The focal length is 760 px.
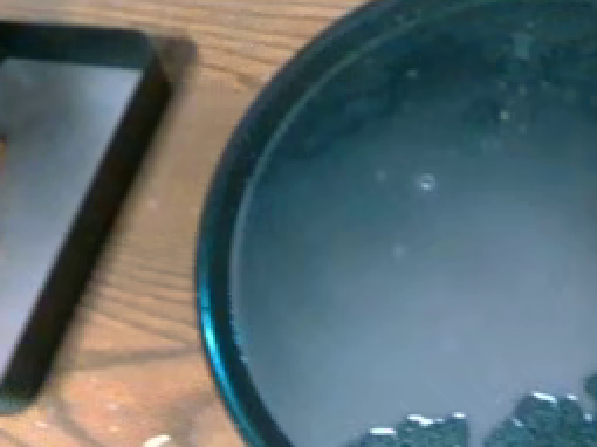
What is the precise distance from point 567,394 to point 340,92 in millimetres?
231

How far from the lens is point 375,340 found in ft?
1.334

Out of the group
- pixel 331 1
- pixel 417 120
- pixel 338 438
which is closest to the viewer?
pixel 338 438

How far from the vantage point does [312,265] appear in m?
0.439

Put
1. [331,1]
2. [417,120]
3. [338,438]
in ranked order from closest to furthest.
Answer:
1. [338,438]
2. [417,120]
3. [331,1]

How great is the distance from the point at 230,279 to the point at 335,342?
0.077 meters

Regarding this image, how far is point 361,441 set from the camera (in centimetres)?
38.6

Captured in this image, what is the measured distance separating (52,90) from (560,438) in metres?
0.429

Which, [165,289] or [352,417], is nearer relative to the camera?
[352,417]

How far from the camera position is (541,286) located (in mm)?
390

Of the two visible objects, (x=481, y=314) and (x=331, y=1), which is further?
(x=331, y=1)

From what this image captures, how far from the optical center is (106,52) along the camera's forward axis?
552 millimetres

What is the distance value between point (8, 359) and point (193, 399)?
0.132 metres

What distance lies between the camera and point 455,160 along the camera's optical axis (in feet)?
1.434

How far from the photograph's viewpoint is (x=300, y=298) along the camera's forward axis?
433 mm

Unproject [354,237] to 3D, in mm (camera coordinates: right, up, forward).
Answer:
(33, -8, 438)

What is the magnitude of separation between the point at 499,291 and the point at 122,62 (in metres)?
0.319

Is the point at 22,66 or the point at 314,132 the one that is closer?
the point at 314,132

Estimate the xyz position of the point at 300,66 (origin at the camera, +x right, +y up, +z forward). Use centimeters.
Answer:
(0.3, 10.1, 48.7)

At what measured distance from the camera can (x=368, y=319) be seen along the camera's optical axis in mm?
414

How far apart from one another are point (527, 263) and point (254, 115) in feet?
0.632

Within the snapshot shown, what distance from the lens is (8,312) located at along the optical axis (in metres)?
0.499

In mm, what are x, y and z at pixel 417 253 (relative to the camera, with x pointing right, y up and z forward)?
(67, -17, 421)
